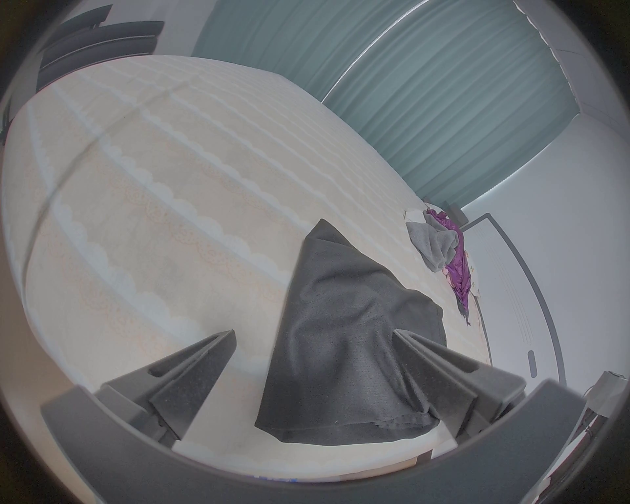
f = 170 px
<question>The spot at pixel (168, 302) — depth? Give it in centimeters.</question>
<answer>About 8.8 centimeters from the camera.</answer>
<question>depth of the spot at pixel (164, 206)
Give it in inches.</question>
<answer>4.4 inches.</answer>
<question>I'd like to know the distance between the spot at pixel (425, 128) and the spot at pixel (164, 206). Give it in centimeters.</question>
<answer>Roughly 175.4 centimeters.</answer>
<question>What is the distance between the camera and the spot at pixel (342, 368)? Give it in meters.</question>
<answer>Roughly 0.125 meters from the viewpoint.</answer>
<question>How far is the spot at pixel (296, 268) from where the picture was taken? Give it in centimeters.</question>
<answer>Close to 16.7 centimeters.</answer>
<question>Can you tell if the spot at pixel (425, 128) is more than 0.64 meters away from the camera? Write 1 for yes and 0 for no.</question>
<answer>1</answer>
